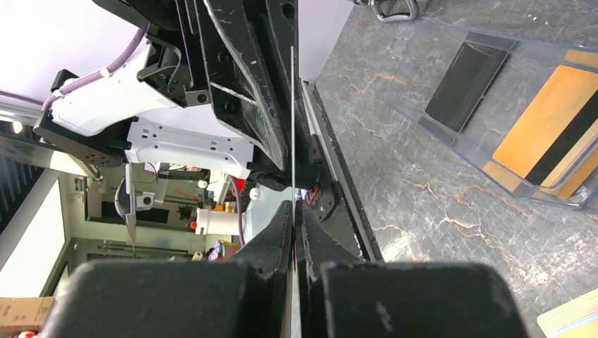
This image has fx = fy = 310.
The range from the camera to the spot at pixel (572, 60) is 0.24 meters.
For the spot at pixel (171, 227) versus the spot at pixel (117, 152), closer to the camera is the spot at pixel (117, 152).
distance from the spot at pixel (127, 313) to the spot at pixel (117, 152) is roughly 0.49 meters
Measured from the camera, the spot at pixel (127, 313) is 0.03 meters away.
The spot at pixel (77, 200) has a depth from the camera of 3.94 meters.
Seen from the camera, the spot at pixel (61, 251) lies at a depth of 3.79 meters.
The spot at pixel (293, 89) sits 0.15 meters from the camera.
